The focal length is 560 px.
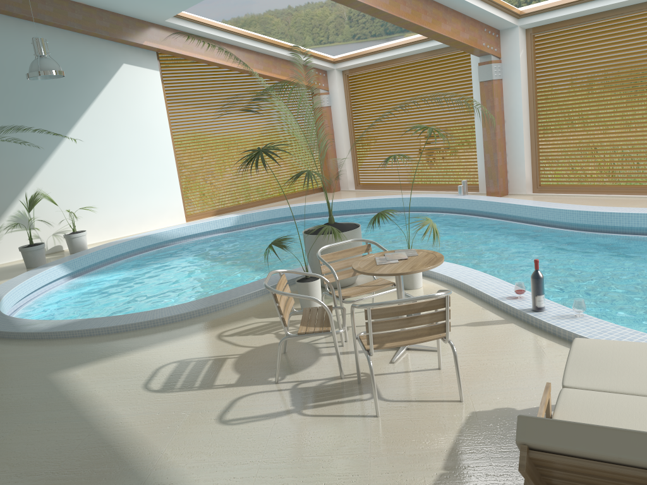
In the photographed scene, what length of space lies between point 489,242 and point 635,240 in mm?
1936

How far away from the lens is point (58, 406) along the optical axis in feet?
13.7

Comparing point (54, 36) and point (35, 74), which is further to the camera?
point (54, 36)

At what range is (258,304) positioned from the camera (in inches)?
237

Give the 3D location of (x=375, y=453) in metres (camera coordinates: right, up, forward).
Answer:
(0.29, -1.17, 3.10)

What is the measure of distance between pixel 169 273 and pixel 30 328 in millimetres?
3251

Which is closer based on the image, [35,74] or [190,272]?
[35,74]

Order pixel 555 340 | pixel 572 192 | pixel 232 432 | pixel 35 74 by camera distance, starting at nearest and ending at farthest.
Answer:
pixel 232 432, pixel 555 340, pixel 35 74, pixel 572 192

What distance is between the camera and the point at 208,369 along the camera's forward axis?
4.49 meters

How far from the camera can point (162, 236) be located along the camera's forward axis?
11.3 metres

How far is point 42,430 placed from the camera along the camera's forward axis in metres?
3.84

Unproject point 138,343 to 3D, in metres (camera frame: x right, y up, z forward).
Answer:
(-1.75, -0.96, 5.28)

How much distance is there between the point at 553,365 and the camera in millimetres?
3846

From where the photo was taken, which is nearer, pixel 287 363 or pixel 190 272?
pixel 287 363

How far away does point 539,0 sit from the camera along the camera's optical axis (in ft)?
53.4

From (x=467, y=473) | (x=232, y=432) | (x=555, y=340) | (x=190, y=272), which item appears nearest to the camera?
(x=467, y=473)

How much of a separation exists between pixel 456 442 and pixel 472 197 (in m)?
8.09

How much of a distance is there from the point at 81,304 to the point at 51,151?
4.08 m

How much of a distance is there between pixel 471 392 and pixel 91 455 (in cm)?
241

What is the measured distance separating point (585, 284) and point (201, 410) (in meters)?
4.41

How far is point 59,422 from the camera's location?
3.92 metres

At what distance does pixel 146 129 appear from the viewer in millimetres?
11658

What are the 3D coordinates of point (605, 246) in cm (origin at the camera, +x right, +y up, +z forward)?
(377, -5, 749)
